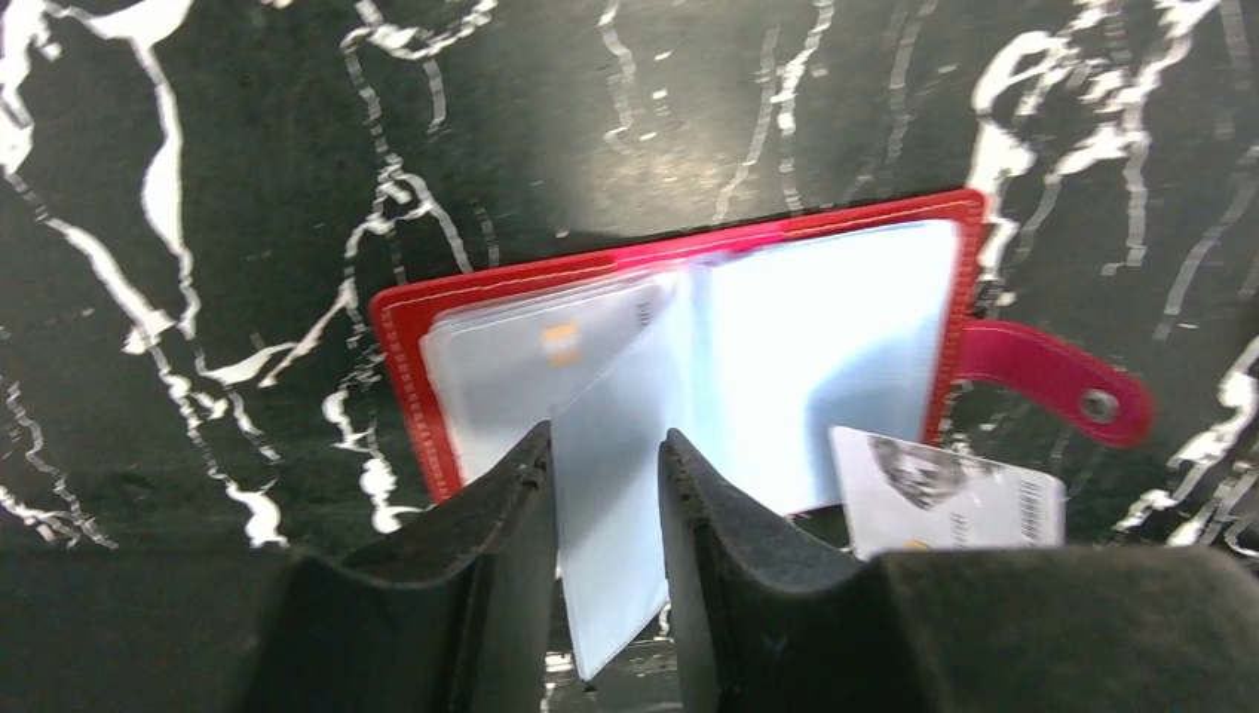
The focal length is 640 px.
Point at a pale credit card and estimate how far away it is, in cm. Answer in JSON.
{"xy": [933, 498], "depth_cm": 16.1}
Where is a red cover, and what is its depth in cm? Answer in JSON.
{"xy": [409, 305], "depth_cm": 15.0}
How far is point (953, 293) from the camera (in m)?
0.176
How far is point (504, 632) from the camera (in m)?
0.076
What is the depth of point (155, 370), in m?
0.149
